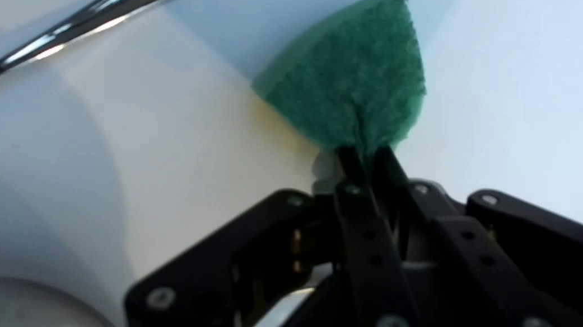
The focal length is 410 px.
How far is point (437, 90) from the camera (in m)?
0.19
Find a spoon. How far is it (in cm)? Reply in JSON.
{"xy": [65, 32], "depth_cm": 16.3}
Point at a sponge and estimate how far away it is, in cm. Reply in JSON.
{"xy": [355, 64], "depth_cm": 16.7}
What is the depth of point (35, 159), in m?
0.17
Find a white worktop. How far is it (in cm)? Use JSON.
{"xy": [530, 81], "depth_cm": 19.1}
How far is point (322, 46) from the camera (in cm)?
16.6
